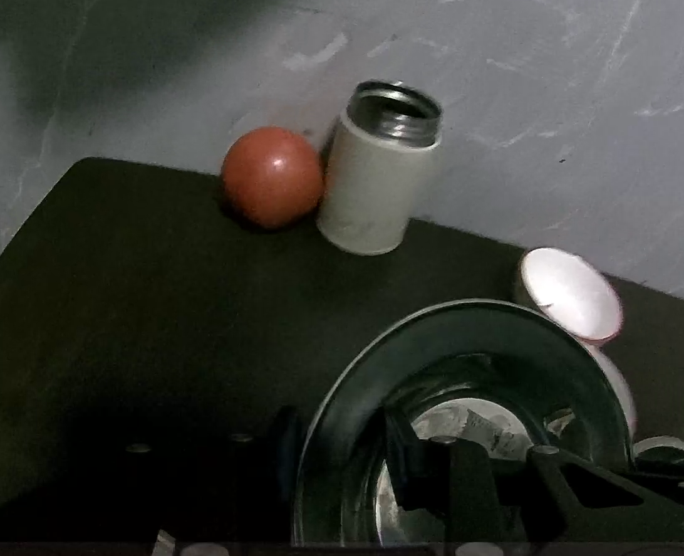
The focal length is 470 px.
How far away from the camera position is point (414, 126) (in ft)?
0.87

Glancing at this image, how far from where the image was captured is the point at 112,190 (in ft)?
1.05

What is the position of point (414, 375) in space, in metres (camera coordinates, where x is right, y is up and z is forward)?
(0.025, -0.033, 0.158)

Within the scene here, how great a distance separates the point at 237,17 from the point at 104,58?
10.9cm

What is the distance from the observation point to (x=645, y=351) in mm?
318

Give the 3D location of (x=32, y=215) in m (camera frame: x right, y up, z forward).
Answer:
(-0.222, 0.048, 0.282)

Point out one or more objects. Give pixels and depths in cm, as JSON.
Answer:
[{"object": "dark table", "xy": [117, 314], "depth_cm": 24.2}, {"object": "red ball", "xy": [272, 176], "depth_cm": 28.3}, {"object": "open cream flask", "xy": [377, 176], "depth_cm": 27.8}, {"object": "wide steel plate", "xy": [462, 339], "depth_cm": 16.9}]

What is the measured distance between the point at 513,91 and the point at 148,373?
28.7 centimetres

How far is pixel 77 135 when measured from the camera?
0.34 meters

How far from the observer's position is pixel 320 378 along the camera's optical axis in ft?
0.80

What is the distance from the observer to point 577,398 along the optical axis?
0.552 feet

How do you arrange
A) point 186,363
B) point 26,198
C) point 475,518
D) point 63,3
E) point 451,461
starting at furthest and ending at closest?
1. point 26,198
2. point 63,3
3. point 186,363
4. point 451,461
5. point 475,518

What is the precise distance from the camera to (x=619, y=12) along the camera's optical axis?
0.773ft

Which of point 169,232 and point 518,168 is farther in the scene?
point 518,168

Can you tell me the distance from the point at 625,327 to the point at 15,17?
0.55 meters

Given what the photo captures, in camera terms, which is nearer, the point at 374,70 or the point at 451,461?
the point at 451,461

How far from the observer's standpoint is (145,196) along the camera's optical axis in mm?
321

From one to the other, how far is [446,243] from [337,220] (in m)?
0.10
